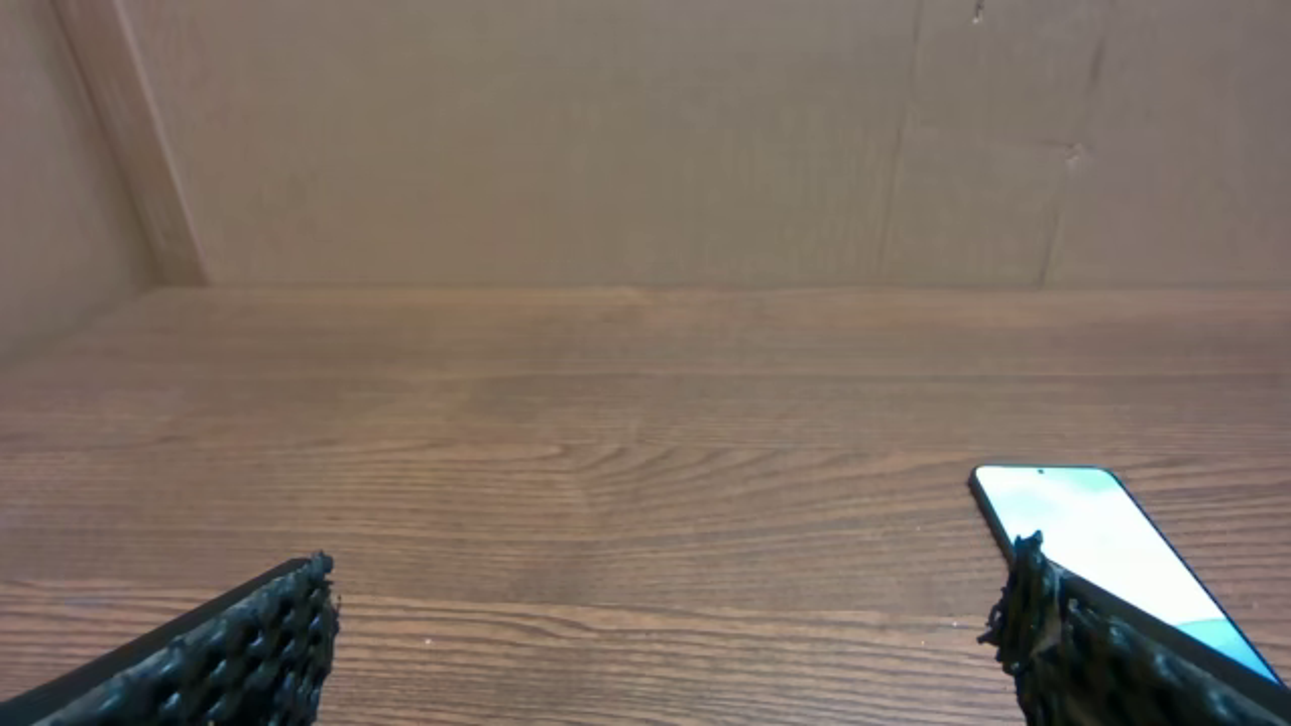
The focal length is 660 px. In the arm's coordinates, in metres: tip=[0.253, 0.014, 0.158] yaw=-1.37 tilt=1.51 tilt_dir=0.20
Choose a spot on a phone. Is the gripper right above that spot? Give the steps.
Phone: at (1074, 503)
Where the gripper would land: below the image
Offset right in the image: about 0.222 m
Offset up in the image: about 0.193 m
Image right, in the arm's axes = (cos(yaw), sin(yaw)) = (cos(-1.37), sin(-1.37)) = (0.199, -0.980)
Image up, in the arm's axes = (-sin(yaw), cos(yaw)) = (0.980, 0.199)
Move = offset right * image right + offset up * image up = 0.222 * (0.199, -0.980) + 0.193 * (0.980, 0.199) = (0.233, -0.179) m
Target = tip + move = (0.253, 0.014) + (0.233, -0.179) = (0.486, -0.165) m
Distance to move = sqrt(0.233^2 + (-0.179)^2) = 0.294 m
Lined up (within 0.02 m)? 0.294 >= 0.02, so no
